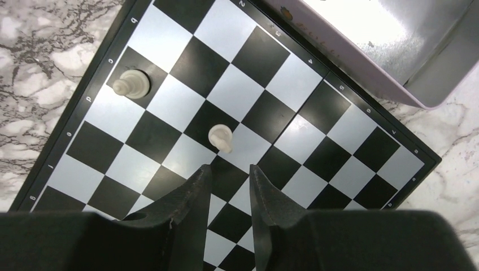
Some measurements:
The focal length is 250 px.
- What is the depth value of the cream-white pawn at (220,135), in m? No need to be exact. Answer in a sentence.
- That's 0.18 metres.
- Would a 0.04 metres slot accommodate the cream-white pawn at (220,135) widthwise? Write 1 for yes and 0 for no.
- 1
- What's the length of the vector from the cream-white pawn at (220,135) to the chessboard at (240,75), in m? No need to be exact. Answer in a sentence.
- I get 0.05 metres.
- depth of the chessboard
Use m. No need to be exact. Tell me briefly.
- Roughly 0.18 metres from the viewpoint.
